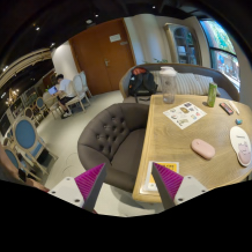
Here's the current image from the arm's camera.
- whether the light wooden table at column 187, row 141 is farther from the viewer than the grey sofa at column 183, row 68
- no
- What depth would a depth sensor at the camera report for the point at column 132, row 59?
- about 255.3 centimeters
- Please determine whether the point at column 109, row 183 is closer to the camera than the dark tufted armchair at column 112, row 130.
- yes
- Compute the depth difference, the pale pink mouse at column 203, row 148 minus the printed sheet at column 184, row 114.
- about -18.9 centimeters
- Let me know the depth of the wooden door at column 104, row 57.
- about 255.9 centimeters
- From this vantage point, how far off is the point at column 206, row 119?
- about 38.0 centimeters
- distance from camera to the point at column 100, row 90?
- about 329.6 centimeters
